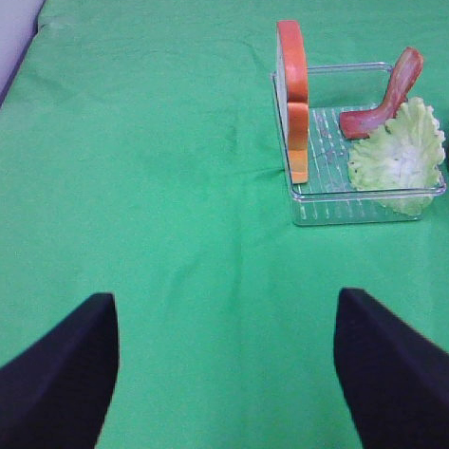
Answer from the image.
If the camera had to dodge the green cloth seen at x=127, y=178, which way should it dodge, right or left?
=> right
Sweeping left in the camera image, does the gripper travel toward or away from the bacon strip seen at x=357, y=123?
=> away from
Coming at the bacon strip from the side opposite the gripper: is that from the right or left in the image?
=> right
